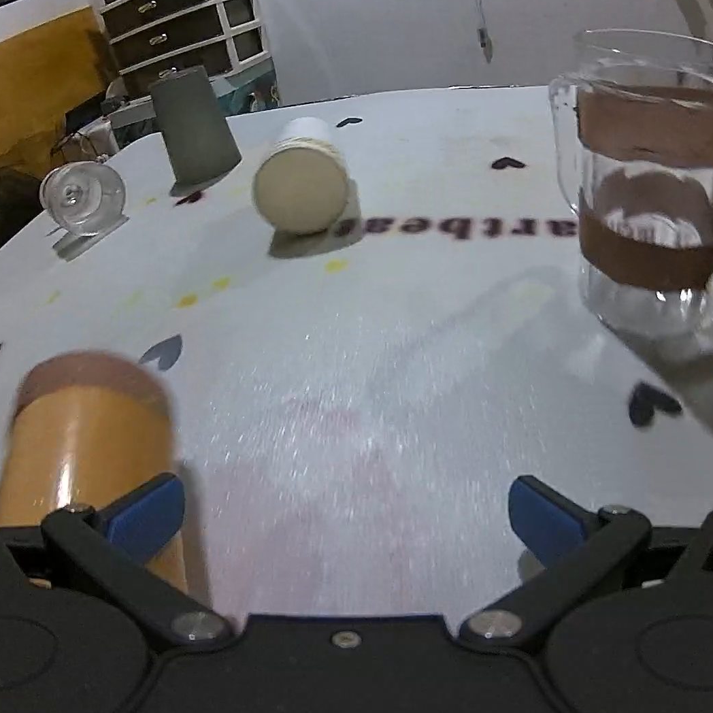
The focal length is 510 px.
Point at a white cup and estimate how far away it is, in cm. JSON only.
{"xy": [299, 184], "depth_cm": 30.1}
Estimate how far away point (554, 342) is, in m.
0.215
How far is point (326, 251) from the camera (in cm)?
31.2
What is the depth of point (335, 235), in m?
0.324
